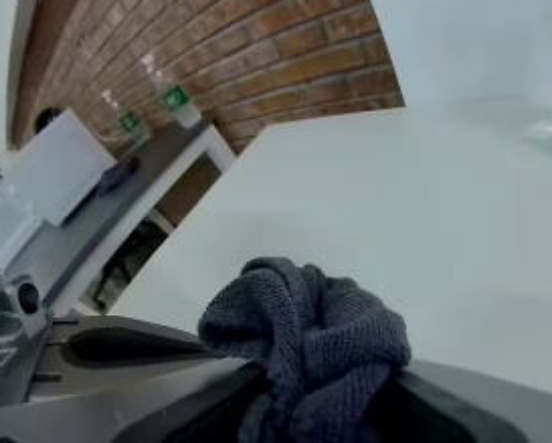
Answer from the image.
- Find the depth of the bunched dark blue-grey cloth located at (306, 369).
A. 4.0 centimetres
B. 1.9 centimetres
C. 8.8 centimetres
D. 0.9 centimetres
- C
- In terms of distance from the camera, does the point at (332, 134) exceed the point at (211, 75)?
A. No
B. Yes
- A
- For this image, determine the depth of the point at (79, 195).
A. 87.9 centimetres
B. 171.4 centimetres
- A
- distance from camera to the point at (383, 233)?
A. 22.9 centimetres
B. 34.1 centimetres
- A
- What's the depth to the point at (348, 223)?
A. 2.8 centimetres
B. 25.7 centimetres
C. 5.8 centimetres
D. 12.2 centimetres
- B
- Estimate the distance that separates the bunched dark blue-grey cloth located at (306, 369) and the point at (348, 223).
A. 32.7 centimetres
B. 10.2 centimetres
C. 58.7 centimetres
D. 18.2 centimetres
- D
